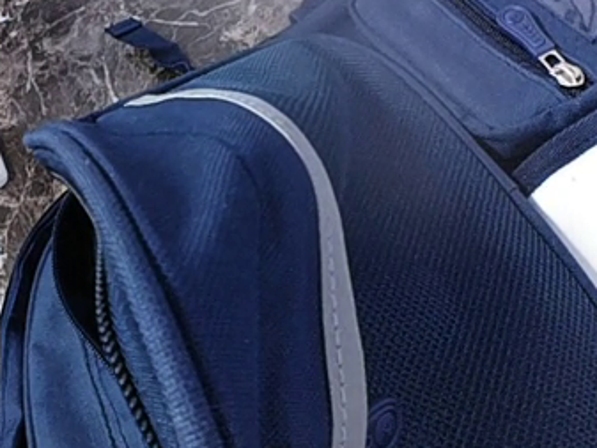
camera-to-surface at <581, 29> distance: 8.3 inches
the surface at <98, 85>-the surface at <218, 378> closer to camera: The surface at <218, 378>
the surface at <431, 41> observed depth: 9.0 inches
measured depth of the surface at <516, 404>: 6.1 inches
